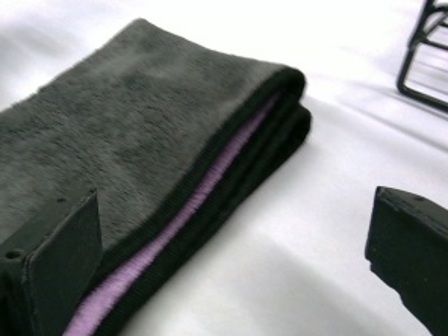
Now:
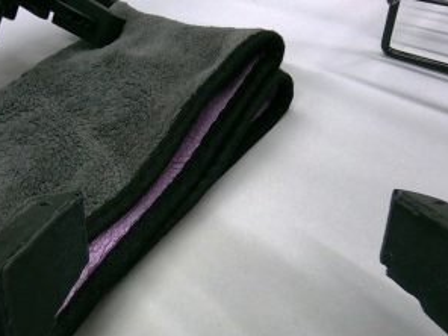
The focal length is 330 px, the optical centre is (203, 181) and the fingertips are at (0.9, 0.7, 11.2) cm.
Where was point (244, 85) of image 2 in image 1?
[267, 120]
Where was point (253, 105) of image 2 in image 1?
[274, 140]
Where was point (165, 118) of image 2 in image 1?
[189, 150]
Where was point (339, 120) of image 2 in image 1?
[354, 156]
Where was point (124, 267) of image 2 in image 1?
[146, 296]
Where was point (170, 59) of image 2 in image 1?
[190, 85]
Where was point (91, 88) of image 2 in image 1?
[112, 109]
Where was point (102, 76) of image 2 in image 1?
[122, 97]
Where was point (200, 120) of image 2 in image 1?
[223, 152]
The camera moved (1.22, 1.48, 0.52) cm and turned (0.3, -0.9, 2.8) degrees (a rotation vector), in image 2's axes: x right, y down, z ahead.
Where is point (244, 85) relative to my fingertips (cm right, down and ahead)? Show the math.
Match in image 1: (267, 120)
Lens distortion: small
Corrected for the turn = (267, 120) rotated by (-0.3, 0.9, -2.8) degrees = (269, 118)
Parallax in y = 118 − 85 = 33 px
Pixels from centre = 118 − 181 = -63 px
Depth = (focal length × move down − pixels from centre × move ahead) / parallax = (330 × 1.48 − (-63) × 0.52) / 33 = (488.4 − (-32.76)) / 33 = 521.16 / 33 = 15.8 cm
Right of the camera = (x − centre x) × depth / focal length = (244 − 203) × 15.8 / 330 = 2.0 cm
Down from the camera = (y − centre y) × depth / focal length = (85 − 181) × 15.8 / 330 = -4.6 cm
From the fingertips = (right, down, depth) − fingertips = (2.0, -4.6, 15.8) − (0.9, 0.7, 11.2) = (1.1, -5.3, 4.6) cm
If I closed now, would that point be between the fingertips? no
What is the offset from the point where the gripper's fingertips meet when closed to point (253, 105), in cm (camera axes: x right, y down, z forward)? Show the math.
Match in image 1: (274, 140)
Lens distortion: small
Corrected for the turn = (274, 140) rotated by (-0.3, 0.9, -2.8) degrees = (277, 138)
Parallax in y = 138 − 105 = 33 px
Pixels from centre = 138 − 181 = -43 px
Depth = (focal length × move down − pixels from centre × move ahead) / parallax = (330 × 1.48 − (-43) × 0.52) / 33 = (488.4 − (-22.36)) / 33 = 510.76 / 33 = 15.5 cm
Right of the camera = (x − centre x) × depth / focal length = (253 − 203) × 15.5 / 330 = 2.3 cm
Down from the camera = (y − centre y) × depth / focal length = (105 − 181) × 15.5 / 330 = -3.6 cm
From the fingertips = (right, down, depth) − fingertips = (2.3, -3.6, 15.5) − (0.9, 0.7, 11.2) = (1.4, -4.3, 4.3) cm
If I closed now, would that point be between the fingertips? no
